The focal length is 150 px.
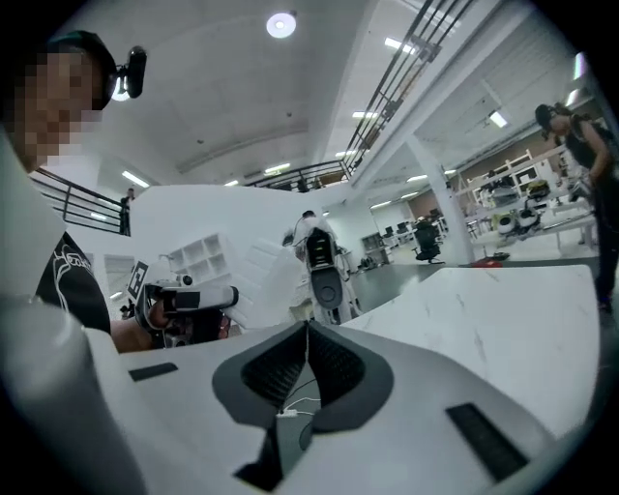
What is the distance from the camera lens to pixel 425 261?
119.70 inches

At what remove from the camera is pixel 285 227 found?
2.365 meters

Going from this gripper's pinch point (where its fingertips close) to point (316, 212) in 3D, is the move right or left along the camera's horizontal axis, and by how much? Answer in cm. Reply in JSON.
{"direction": "right", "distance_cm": 15.9}

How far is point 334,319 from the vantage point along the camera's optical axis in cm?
196.9

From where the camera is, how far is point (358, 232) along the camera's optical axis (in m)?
4.881

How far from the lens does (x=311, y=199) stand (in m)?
2.446

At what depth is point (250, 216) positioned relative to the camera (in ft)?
7.528

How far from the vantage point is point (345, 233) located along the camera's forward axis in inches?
188.78

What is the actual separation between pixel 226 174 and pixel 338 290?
6.731m

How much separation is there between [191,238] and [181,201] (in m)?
0.771

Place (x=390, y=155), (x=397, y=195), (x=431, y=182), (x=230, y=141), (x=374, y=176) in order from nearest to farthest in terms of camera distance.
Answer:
(x=431, y=182) < (x=390, y=155) < (x=374, y=176) < (x=230, y=141) < (x=397, y=195)

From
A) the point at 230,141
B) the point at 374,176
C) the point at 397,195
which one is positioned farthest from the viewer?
the point at 397,195

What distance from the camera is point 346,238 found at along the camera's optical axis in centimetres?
477.4

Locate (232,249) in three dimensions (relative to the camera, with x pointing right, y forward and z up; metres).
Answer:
(-1.207, 2.198, 0.020)

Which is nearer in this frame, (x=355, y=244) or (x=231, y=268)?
(x=231, y=268)

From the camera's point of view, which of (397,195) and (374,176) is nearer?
(374,176)

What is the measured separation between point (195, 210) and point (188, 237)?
1.602ft

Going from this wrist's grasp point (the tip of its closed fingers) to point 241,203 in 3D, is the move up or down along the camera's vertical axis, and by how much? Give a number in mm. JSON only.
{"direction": "up", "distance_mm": 860}

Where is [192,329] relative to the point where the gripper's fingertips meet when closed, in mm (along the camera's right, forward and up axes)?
(-155, 53, -57)

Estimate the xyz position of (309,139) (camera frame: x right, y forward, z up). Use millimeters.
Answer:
(91, 5193, 4619)

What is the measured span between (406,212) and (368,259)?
3.060 meters

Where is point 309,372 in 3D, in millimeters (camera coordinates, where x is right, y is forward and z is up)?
(22, 1183, -1185)

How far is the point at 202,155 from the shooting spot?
13.224 ft

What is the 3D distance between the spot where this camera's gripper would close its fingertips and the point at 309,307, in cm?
202.5

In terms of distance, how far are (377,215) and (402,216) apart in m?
1.256

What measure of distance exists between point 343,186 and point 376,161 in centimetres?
134.6

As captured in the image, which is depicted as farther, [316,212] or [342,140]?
[342,140]
